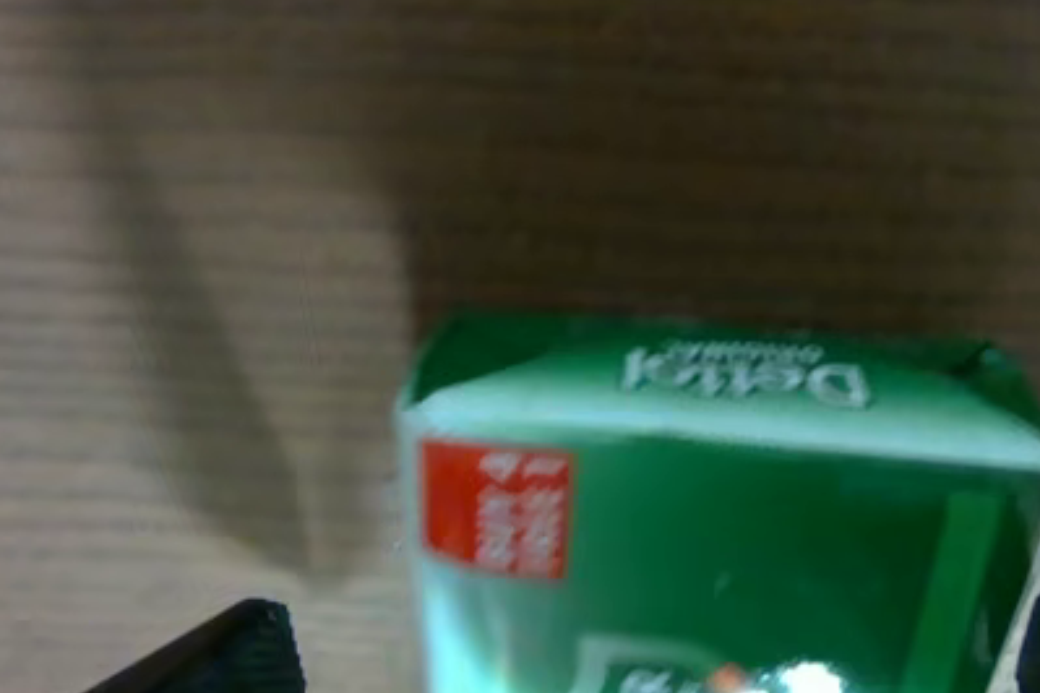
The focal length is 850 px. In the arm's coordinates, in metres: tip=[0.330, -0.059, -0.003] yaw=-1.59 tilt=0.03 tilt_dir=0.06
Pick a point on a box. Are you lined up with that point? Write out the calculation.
Box: at (731, 511)
Where the gripper would land: (628, 639)
Gap right in the image: about 0.008 m
Gap up in the image: about 0.030 m
Image right, in the arm's axes = (cos(yaw), sin(yaw)) = (cos(-1.59), sin(-1.59)) = (-0.019, -1.000)
Image up, in the arm's axes = (-sin(yaw), cos(yaw)) = (1.000, -0.019)
Move = gap right * image right + gap up * image up = 0.008 * (-0.019, -1.000) + 0.030 * (1.000, -0.019) = (0.030, -0.009) m
New position = tip + move = (0.330, -0.059) + (0.030, -0.009) = (0.360, -0.068) m
Distance to move = sqrt(0.030^2 + (-0.009)^2) = 0.031 m
Lined up (within 0.02 m)? 0.031 >= 0.02, so no
